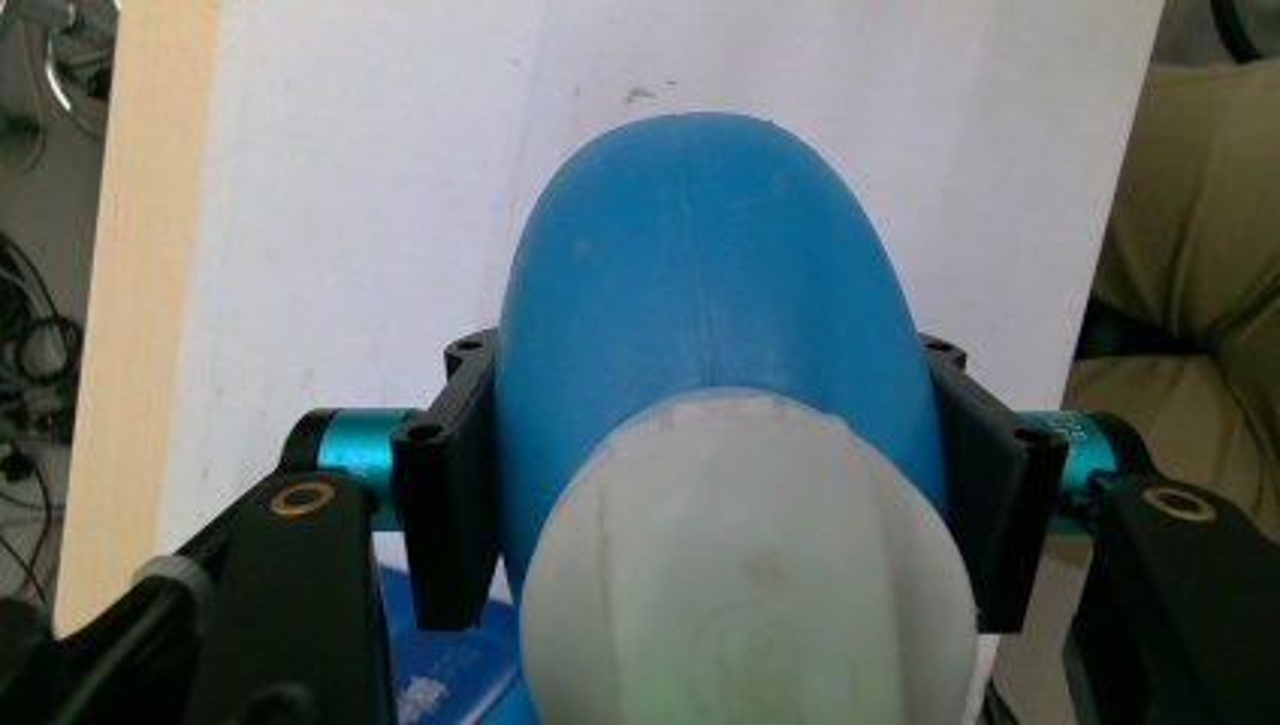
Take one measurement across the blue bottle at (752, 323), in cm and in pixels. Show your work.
True span ≈ 5.8 cm
Endpoints: (497, 367), (905, 298)
Apparent span = √((905 - 497)² + (367 - 298)²) = 414 px
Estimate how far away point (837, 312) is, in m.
0.084
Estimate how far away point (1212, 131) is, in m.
0.402
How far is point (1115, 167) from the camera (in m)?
0.310
